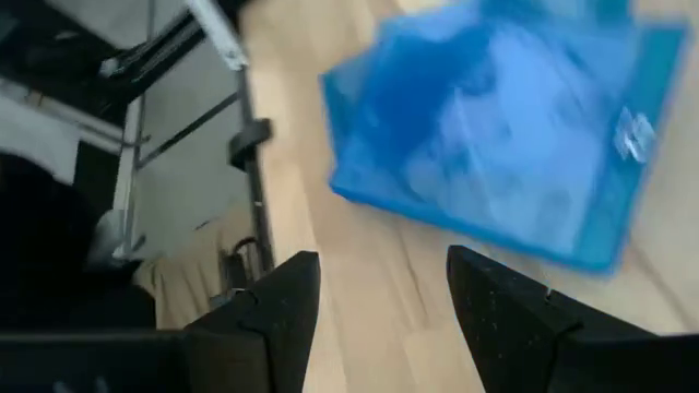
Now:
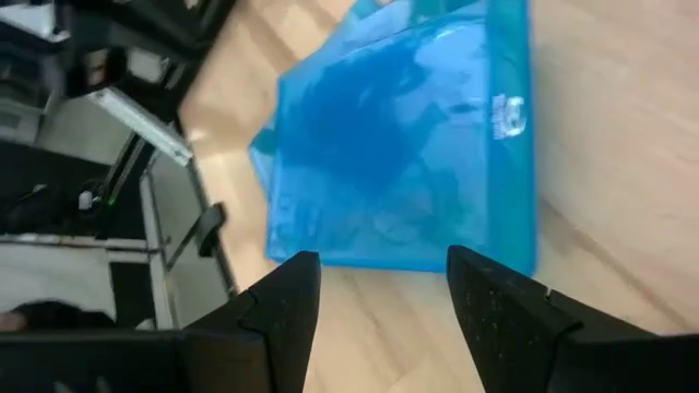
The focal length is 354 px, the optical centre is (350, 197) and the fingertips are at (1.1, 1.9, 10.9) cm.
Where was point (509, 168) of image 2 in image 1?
[617, 179]
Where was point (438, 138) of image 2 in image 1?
[555, 124]
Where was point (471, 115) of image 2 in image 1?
[593, 119]
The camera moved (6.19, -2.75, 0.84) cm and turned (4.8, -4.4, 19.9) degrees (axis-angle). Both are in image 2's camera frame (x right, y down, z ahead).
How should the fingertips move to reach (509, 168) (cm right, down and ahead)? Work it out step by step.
In image 1: (617, 179)
Lens distortion: small
Corrected for the turn = (617, 179) rotated by (-4.8, 4.4, -19.9) degrees = (640, 109)
Parallax in x = 640 − 509 = 131 px
Pixels from centre = 640 − 350 = 290 px
Depth = (focal length × move right − pixels from centre × move ahead) ÷ parallax = (354 × 6.19 − 290 × 0.84) ÷ 131 = (2191.26 − 243.6) ÷ 131 = 1947.66 ÷ 131 = 14.9 cm
Right of the camera = (x − centre x) × depth ÷ focal length = (509 − 350) × 14.9 ÷ 354 = 6.7 cm
Down from the camera = (y − centre y) × depth ÷ focal length = (168 − 197) × 14.9 ÷ 354 = -1.2 cm
Offset = (right, down, depth) − fingertips = (6.7, -1.2, 14.9) − (1.1, 1.9, 10.9) = (5.6, -3.1, 4.0) cm
Is that point where the fingertips would close? no
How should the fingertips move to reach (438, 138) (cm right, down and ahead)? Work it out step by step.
In image 1: (555, 124)
Lens distortion: small
Corrected for the turn = (555, 124) rotated by (-4.8, 4.4, -19.9) degrees = (554, 80)
Parallax in x = 554 − 438 = 116 px
Pixels from centre = 554 − 350 = 204 px
Depth = (focal length × move right − pixels from centre × move ahead) ÷ parallax = (354 × 6.19 − 204 × 0.84) ÷ 116 = (2191.26 − 171.36) ÷ 116 = 2019.9 ÷ 116 = 17.4 cm
Right of the camera = (x − centre x) × depth ÷ focal length = (438 − 350) × 17.4 ÷ 354 = 4.3 cm
Down from the camera = (y − centre y) × depth ÷ focal length = (138 − 197) × 17.4 ÷ 354 = -2.9 cm
Offset = (right, down, depth) − fingertips = (4.3, -2.9, 17.4) − (1.1, 1.9, 10.9) = (3.2, -4.8, 6.5) cm
Is that point where the fingertips would close? no
